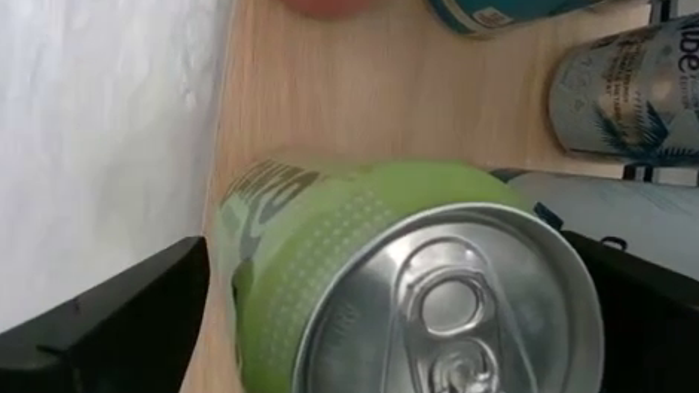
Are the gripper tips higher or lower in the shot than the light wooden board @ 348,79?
lower

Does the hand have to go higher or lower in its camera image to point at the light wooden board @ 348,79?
up

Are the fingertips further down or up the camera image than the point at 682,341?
up

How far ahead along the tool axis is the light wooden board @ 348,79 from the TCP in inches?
4.0 inches

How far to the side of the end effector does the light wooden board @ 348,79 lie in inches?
0.1 inches to the left

